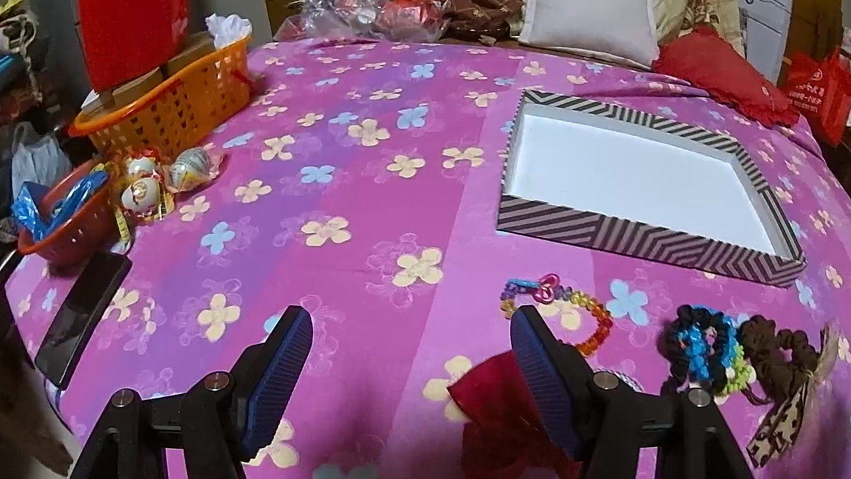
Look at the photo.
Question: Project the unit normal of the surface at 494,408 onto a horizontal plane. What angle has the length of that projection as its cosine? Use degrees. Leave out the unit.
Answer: 72

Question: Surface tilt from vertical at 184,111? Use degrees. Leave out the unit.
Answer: 9

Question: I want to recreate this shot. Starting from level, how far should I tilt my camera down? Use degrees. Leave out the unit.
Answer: 46

